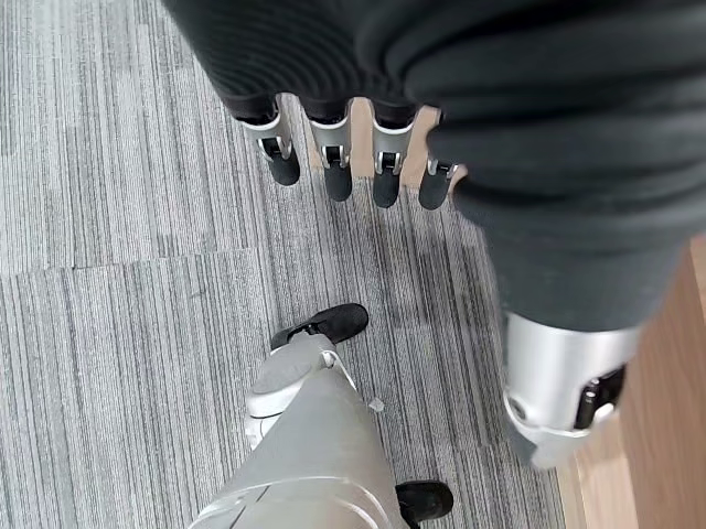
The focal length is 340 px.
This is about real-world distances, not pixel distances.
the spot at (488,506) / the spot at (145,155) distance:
881 mm.
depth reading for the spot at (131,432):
559 mm.
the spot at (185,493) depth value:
562 mm.
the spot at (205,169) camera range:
618 mm.
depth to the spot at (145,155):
606 mm.
